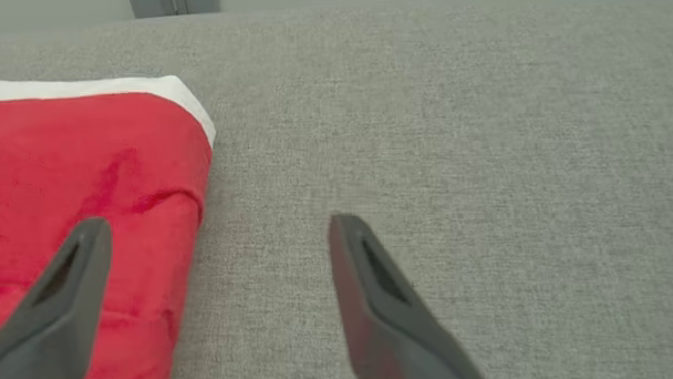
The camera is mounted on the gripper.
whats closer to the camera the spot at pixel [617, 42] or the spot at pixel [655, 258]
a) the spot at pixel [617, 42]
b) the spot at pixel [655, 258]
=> b
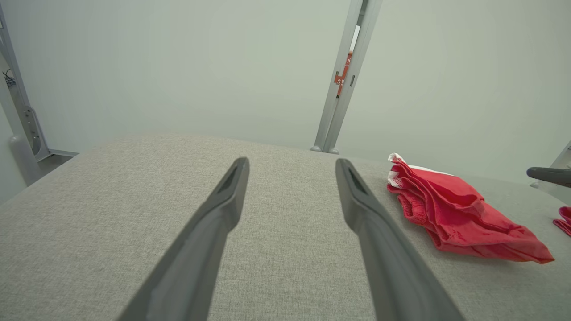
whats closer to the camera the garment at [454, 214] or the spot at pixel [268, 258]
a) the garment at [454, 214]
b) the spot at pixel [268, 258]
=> b
